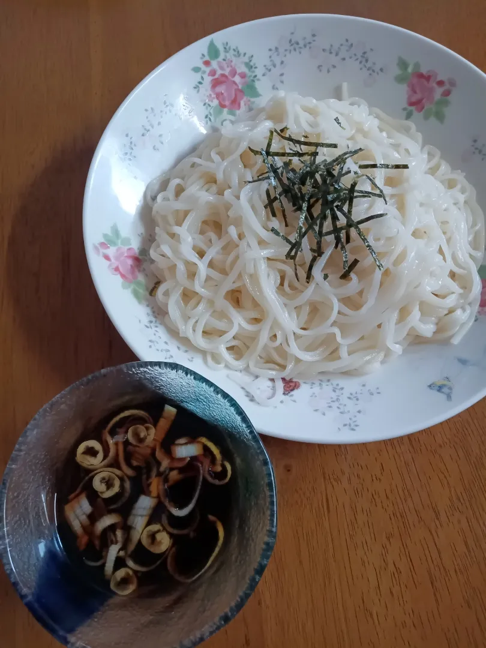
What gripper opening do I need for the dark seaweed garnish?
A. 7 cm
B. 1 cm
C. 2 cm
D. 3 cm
A.
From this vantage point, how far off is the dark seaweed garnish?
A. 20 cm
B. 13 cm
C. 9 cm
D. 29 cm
D.
